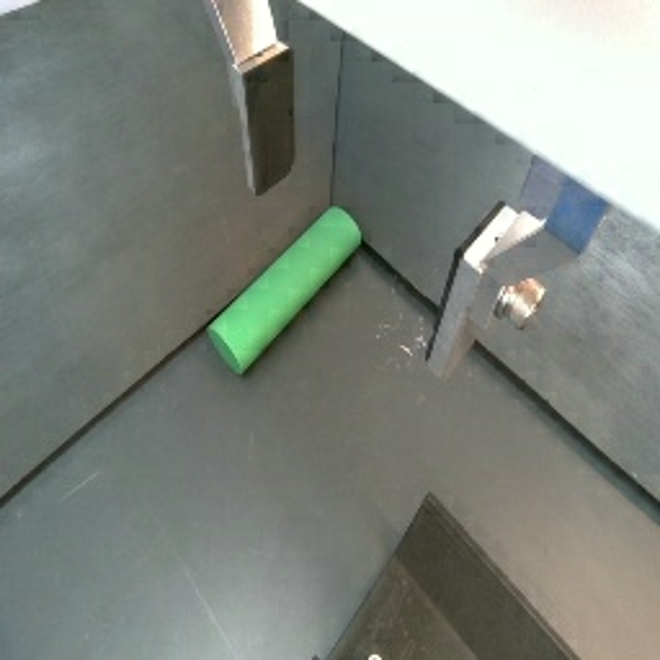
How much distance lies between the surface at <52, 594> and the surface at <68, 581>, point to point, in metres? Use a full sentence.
The segment joining the surface at <52, 594> and the surface at <68, 581> has a length of 0.01 m.

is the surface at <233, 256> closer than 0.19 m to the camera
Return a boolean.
false

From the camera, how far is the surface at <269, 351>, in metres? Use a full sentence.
The distance from the camera to the surface at <269, 351> comes out to 0.34 m.

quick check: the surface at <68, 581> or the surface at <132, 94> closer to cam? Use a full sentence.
Of the surface at <68, 581> and the surface at <132, 94>, the camera is closer to the surface at <68, 581>.

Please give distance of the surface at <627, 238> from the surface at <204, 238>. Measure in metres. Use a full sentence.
The Euclidean distance from the surface at <627, 238> to the surface at <204, 238> measures 0.33 m.

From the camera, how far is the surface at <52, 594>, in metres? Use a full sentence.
The distance from the camera to the surface at <52, 594> is 0.26 m.

